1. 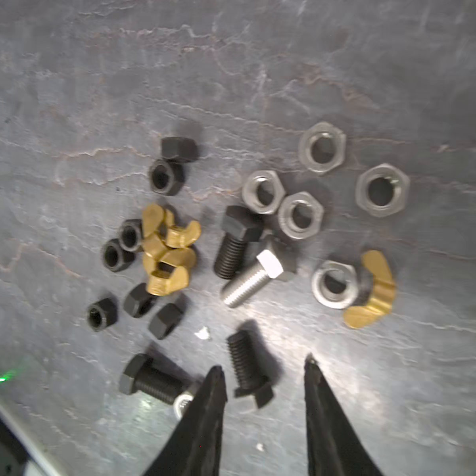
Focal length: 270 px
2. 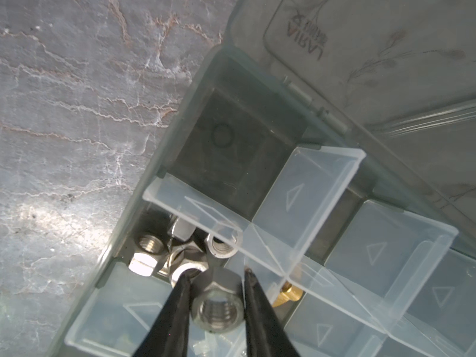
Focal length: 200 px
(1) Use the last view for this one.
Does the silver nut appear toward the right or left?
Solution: left
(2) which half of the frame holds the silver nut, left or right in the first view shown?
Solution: right
